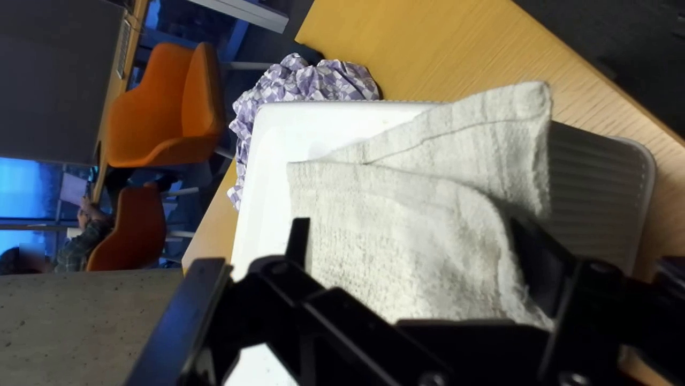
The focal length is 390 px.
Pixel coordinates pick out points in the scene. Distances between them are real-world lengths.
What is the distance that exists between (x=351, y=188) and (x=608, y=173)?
0.152m

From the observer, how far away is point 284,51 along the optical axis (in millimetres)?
2210

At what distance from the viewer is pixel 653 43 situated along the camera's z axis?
0.931m

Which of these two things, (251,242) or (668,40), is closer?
(251,242)

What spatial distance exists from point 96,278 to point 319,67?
76.1cm

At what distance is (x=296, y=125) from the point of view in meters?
0.319

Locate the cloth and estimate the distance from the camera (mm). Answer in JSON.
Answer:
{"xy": [396, 236], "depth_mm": 213}

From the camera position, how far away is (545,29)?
33.0 centimetres

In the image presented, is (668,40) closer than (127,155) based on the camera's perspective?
Yes

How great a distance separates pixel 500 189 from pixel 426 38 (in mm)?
304

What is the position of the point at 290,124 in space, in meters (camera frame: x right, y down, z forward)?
(-0.042, -0.058, 0.327)

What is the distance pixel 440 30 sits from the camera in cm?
41.2

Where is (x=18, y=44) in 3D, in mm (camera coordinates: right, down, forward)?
(-1878, -866, 2287)

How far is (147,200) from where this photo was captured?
8.746ft

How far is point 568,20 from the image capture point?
3.534 feet

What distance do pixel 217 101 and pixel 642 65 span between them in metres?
1.591

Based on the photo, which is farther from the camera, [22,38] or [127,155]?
[22,38]

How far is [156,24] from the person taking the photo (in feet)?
8.555
